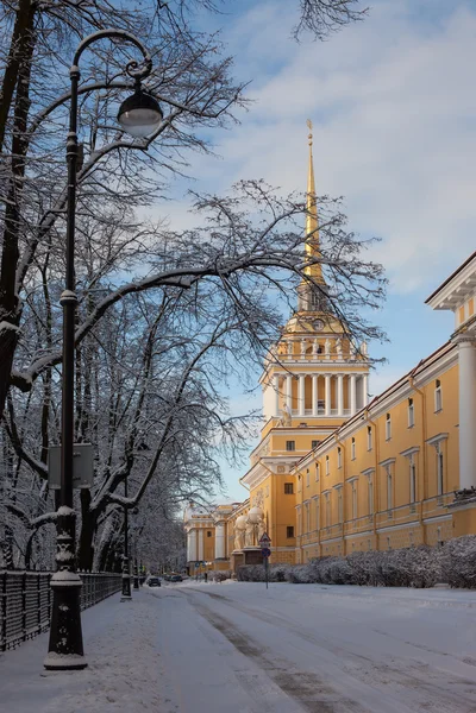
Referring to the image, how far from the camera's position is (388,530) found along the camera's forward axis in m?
52.1

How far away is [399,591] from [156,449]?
996cm

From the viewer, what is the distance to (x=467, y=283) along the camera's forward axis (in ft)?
122

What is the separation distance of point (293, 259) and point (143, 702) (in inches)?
330

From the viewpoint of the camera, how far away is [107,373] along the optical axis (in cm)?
2694

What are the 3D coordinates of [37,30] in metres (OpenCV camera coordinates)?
(-2.79, -4.54, 13.00)

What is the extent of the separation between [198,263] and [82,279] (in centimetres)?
761

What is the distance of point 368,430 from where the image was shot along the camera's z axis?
58.3 metres

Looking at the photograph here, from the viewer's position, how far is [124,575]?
3738 cm

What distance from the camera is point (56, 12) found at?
541 inches

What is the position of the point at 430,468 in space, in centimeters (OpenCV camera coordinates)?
(912, 533, 4438)

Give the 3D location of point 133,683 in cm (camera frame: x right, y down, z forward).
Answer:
(-110, 346, 988)

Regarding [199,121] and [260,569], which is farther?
[260,569]

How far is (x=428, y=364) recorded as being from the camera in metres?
43.4

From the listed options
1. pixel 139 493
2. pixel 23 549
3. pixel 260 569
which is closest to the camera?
pixel 139 493

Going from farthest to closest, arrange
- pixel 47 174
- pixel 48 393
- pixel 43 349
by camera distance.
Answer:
1. pixel 48 393
2. pixel 43 349
3. pixel 47 174

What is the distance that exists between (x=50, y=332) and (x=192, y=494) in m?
12.9

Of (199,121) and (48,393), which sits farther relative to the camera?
(48,393)

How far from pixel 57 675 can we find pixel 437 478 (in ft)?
115

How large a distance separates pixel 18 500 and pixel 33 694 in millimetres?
28877

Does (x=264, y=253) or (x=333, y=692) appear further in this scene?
(x=264, y=253)

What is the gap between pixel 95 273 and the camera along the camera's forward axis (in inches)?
784

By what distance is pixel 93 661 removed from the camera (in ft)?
38.6
